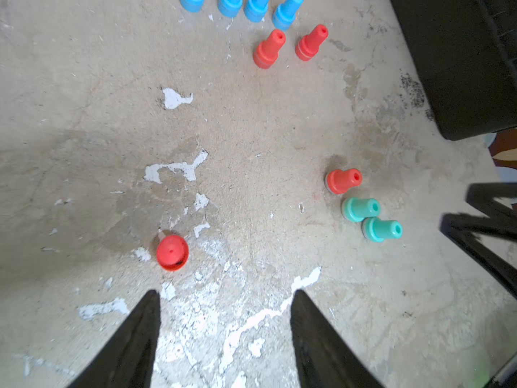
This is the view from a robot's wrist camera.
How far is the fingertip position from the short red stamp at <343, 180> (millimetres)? approx. 208 millimetres
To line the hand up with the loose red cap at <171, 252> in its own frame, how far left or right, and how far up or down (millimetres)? left by 47 millimetres, then down by 64 millimetres
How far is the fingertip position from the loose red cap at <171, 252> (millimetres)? approx. 119 millimetres
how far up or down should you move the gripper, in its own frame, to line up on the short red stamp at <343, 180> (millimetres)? down by 41 millimetres
